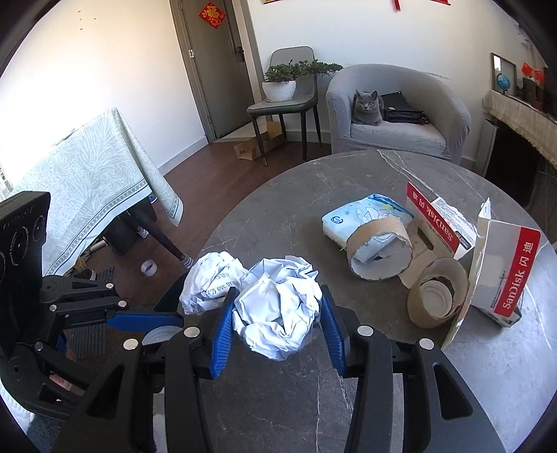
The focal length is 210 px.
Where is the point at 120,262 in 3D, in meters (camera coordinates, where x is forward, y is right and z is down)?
(1.009, -0.932, 0.161)

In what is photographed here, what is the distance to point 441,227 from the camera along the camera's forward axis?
5.22 inches

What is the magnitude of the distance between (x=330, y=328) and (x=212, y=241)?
0.16 meters

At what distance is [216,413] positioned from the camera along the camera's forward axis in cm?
9.9

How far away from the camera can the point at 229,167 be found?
1568 millimetres

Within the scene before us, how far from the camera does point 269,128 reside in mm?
1658

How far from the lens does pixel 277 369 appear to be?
0.389ft

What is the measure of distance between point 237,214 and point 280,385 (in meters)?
0.18

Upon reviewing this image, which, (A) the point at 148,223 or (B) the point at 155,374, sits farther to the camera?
(A) the point at 148,223

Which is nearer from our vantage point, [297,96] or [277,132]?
[297,96]

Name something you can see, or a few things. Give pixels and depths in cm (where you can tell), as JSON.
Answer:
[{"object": "grey cat", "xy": [367, 108], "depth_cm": 75.1}, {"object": "blue tissue pack", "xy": [366, 216]}, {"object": "crumpled white paper ball", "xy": [279, 310], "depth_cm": 9.3}, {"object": "cloth-covered table", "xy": [87, 181]}]

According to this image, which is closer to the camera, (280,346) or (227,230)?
(280,346)

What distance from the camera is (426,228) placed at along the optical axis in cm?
15.8

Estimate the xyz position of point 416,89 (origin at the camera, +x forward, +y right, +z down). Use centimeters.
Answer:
(84.3, 82.4, -86.7)

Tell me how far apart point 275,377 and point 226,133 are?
2.61 metres

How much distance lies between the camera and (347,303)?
0.14 m

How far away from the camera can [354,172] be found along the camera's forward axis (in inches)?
10.49

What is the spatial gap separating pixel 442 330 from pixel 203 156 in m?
2.15
